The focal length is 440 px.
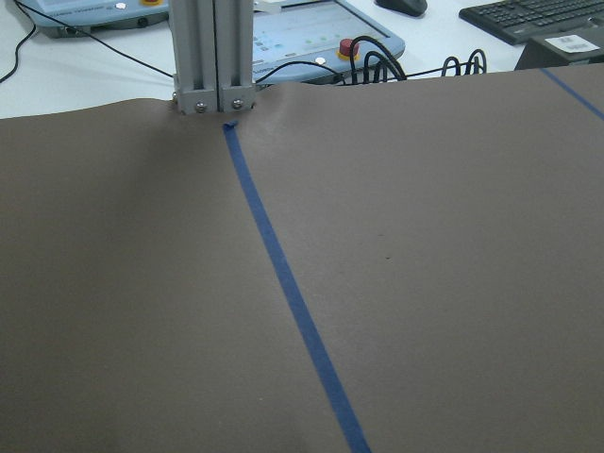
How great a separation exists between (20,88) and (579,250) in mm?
661

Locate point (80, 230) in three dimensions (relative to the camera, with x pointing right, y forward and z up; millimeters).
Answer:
(-148, 292, -2)

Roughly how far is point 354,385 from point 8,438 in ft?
0.566

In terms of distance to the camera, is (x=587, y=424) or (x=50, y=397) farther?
(x=587, y=424)

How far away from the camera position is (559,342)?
10.85 inches

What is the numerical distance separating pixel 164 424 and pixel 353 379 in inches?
4.00

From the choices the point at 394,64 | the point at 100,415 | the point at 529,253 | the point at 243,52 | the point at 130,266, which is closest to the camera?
the point at 100,415

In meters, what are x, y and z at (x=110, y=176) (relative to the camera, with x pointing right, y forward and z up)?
(-0.143, 0.329, 0.039)

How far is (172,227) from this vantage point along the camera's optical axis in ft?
0.994

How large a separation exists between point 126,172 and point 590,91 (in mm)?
509

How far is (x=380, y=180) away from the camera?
360 millimetres

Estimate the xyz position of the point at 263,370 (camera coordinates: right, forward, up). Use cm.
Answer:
(-2.1, 24.2, -7.9)

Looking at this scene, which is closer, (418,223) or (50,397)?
(50,397)

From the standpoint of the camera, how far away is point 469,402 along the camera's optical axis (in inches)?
9.57

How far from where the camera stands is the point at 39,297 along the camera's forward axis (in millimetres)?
257

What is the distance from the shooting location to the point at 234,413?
226 millimetres

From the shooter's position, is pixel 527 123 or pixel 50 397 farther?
pixel 527 123

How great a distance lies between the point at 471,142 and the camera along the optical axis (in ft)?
1.343

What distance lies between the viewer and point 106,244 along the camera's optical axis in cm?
28.7

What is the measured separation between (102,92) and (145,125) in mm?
268

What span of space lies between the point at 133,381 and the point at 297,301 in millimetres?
103

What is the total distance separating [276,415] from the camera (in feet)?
0.745

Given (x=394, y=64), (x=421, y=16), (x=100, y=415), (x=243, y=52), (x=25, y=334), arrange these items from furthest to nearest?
(x=421, y=16)
(x=394, y=64)
(x=243, y=52)
(x=25, y=334)
(x=100, y=415)
